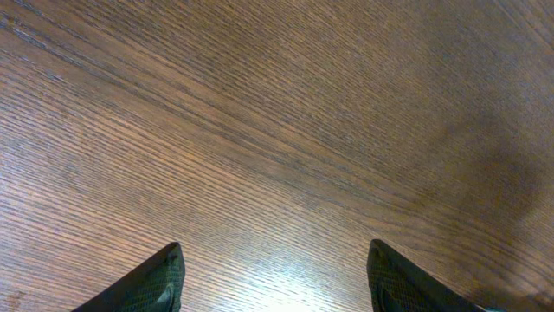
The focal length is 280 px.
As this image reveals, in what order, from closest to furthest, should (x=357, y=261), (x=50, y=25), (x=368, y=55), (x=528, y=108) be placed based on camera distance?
1. (x=50, y=25)
2. (x=368, y=55)
3. (x=357, y=261)
4. (x=528, y=108)

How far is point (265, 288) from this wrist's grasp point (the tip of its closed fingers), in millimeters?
88

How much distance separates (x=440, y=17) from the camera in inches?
6.85

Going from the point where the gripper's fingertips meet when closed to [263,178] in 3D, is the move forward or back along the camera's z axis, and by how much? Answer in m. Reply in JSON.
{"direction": "forward", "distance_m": 0.064}

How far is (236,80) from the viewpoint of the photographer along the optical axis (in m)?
0.146

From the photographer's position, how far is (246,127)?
15.2 centimetres

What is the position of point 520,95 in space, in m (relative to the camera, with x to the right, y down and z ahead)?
(0.177, -0.044, 0.203)

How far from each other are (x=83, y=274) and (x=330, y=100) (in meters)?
0.159

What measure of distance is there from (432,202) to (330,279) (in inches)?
3.51

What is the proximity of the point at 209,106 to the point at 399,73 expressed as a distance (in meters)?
0.116

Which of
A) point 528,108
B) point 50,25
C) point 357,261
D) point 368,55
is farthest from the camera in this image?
point 528,108

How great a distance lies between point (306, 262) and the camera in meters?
0.175

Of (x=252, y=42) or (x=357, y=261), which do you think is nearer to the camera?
(x=252, y=42)

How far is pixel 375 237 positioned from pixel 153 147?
14.7cm

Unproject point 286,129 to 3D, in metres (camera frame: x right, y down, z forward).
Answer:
(0.004, -0.015, 0.158)

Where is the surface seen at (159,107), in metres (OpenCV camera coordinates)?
(-0.058, -0.024, 0.138)

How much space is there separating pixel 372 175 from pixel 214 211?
100 mm

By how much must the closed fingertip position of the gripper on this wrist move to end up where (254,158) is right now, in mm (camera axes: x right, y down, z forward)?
(-12, -33, 60)

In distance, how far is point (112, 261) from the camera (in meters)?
0.143

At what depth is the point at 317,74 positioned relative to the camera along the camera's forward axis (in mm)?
158

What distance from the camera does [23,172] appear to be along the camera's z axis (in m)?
0.127

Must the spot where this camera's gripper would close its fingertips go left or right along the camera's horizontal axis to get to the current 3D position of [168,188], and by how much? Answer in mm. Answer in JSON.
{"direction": "left", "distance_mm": 56}

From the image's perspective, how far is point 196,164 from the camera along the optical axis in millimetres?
148

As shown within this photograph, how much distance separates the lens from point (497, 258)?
224mm

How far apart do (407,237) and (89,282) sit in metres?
0.193
